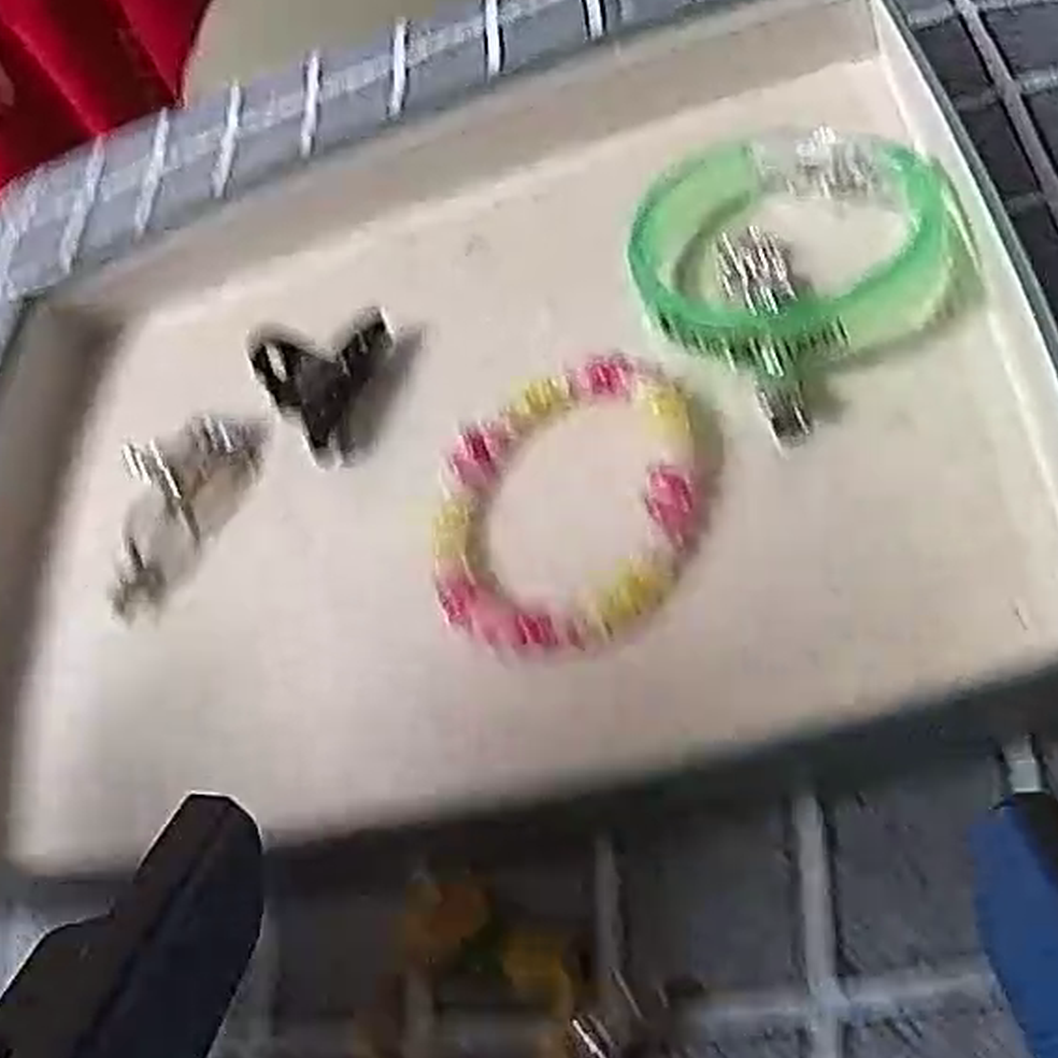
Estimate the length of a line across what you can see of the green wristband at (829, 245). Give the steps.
Physical size ≈ 7.6 cm
Endpoints: (628, 250), (957, 242)
Apparent size = sqrt((957 - 628)^2 + (250 - 242)^2) = 329 px
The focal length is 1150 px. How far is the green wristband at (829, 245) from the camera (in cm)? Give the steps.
Depth = focal length * physical size / apparent size = 1150 * 7.6 / 329 = 26.6 cm
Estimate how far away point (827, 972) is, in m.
0.183
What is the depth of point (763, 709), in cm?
21.2
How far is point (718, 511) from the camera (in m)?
0.239
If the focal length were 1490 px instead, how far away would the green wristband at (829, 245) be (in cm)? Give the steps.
Depth = focal length * physical size / apparent size = 1490 * 7.6 / 329 = 34.4 cm
